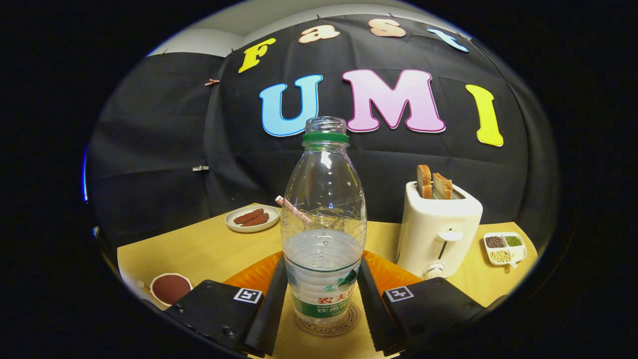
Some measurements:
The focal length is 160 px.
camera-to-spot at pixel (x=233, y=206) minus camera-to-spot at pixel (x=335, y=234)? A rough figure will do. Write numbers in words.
seven hundred ninety-eight millimetres
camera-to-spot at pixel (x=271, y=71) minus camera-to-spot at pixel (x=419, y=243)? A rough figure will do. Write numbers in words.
four hundred twenty-seven millimetres
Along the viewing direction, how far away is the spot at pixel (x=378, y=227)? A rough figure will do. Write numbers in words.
four hundred six millimetres
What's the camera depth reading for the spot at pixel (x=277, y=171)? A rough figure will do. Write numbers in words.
six hundred ninety-three millimetres
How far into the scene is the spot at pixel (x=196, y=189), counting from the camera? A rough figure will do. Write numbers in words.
eight hundred millimetres
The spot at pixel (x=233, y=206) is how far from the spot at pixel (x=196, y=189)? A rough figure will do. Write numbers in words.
two hundred eighty-two millimetres
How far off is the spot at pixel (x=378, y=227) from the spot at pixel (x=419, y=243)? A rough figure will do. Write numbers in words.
two hundred forty millimetres
